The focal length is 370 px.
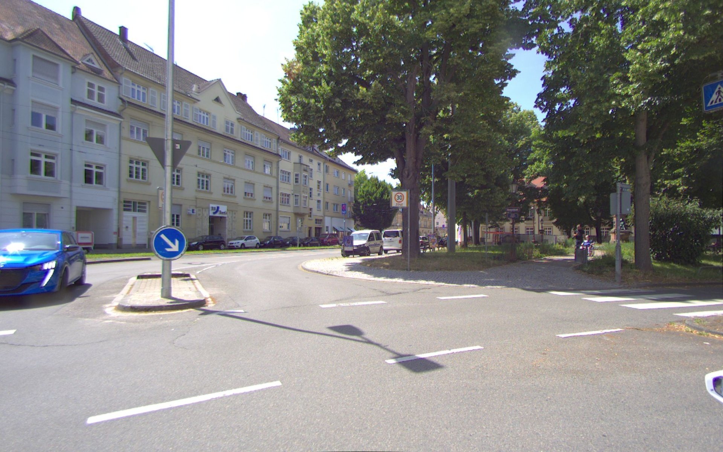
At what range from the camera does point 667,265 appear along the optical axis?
16.1 metres

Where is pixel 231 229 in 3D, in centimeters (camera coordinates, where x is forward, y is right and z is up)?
(4367, -1563, -12)

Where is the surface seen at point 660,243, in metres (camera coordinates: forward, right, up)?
(18.69, 14.92, -0.69)

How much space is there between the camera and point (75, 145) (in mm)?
28270

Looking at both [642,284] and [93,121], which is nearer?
[642,284]

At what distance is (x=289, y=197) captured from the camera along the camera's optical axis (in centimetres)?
5495

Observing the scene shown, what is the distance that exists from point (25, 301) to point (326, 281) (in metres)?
6.64

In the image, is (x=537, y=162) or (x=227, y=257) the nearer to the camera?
(x=227, y=257)

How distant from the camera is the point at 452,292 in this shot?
912cm

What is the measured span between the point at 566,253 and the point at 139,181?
34144 millimetres

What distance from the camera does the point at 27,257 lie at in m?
7.06

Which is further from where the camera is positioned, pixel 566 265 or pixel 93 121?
pixel 93 121

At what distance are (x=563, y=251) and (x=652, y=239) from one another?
193 inches

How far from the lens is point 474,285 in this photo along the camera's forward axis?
10.5 metres

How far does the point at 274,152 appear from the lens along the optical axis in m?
50.6

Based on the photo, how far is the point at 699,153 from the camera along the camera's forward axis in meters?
18.5

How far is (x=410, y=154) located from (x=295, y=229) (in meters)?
42.3

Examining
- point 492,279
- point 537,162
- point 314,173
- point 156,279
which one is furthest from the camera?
point 314,173

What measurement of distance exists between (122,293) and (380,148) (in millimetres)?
12476

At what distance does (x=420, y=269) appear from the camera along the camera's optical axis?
13482 millimetres

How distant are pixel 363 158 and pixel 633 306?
1371cm

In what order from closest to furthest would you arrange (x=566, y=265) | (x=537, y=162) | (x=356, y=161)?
(x=566, y=265) < (x=356, y=161) < (x=537, y=162)

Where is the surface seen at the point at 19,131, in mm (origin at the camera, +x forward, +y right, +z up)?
(24391, -22694, 6170)
